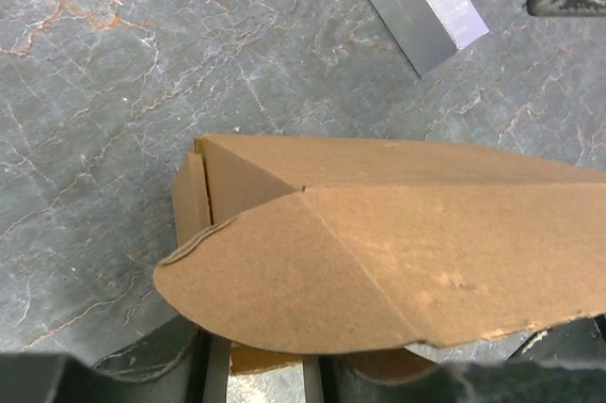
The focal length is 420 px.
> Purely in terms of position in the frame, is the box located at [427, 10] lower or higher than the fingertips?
higher
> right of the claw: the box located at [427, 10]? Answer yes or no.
yes
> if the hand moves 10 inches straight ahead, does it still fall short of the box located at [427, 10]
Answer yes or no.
no
